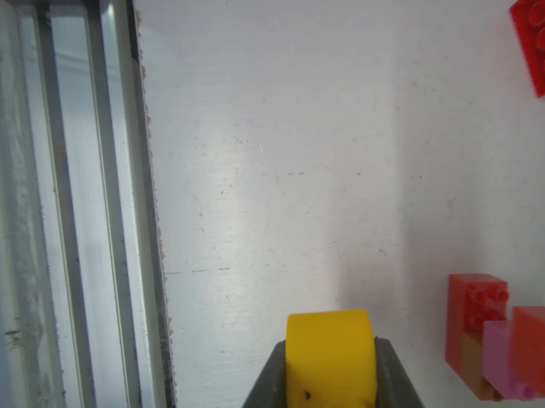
farther item, the surface at (228, 326) vs the rounded brick at (328, 337) = The surface at (228, 326)
camera range to the surface at (331, 163) = 0.168 m
the rounded brick at (328, 337) → the surface at (228, 326) length = 0.116 m
the surface at (107, 261) depth value = 0.184 m
more distant of the surface at (34, 150) / the surface at (385, 135) = The surface at (34, 150)
the surface at (74, 156) camera distance = 0.188 m
the surface at (93, 166) depth = 0.186 m
